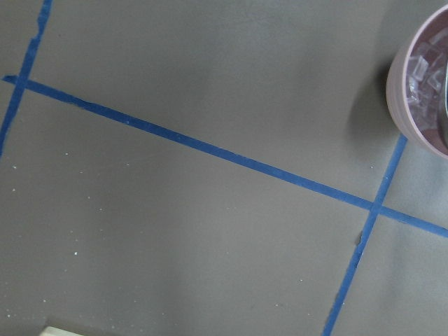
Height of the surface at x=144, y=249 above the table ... 0.0 centimeters.
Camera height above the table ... 34.5 centimeters.
